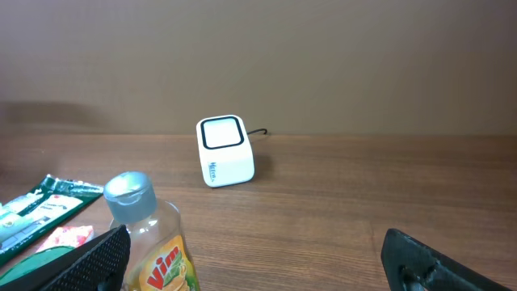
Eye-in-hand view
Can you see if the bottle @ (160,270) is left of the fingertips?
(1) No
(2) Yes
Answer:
2
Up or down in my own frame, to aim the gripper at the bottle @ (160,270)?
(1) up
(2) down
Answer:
2
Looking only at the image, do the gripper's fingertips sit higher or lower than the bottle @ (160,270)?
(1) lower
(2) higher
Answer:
2
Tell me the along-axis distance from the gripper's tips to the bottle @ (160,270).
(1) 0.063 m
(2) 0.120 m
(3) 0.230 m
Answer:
1
